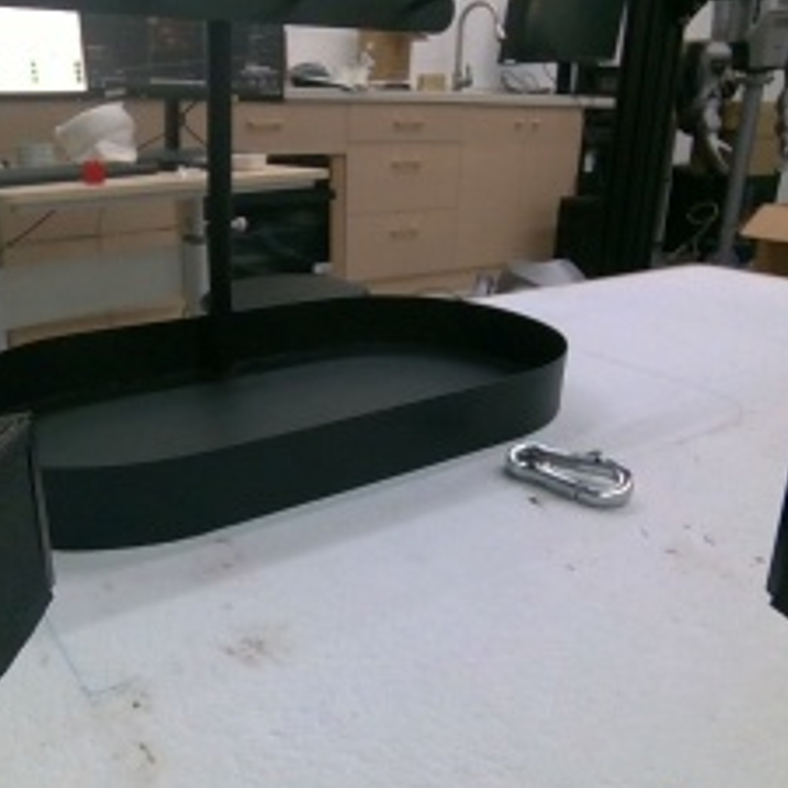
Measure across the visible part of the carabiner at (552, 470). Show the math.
True size ≈ 4.5 cm
Edges: (510, 462), (630, 486)
Size in pixels = √((630 − 510)² + (486 − 462)²) = 122 px
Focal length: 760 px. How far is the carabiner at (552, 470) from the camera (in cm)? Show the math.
Depth = focal length × true size ÷ size in pixels = 760 × 4.5 ÷ 122 = 28.0 cm
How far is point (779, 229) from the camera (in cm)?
208.0
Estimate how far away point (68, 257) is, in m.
1.933
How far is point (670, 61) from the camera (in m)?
1.376
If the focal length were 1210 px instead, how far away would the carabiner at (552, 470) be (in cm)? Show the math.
Depth = focal length × true size ÷ size in pixels = 1210 × 4.5 ÷ 122 = 44.6 cm
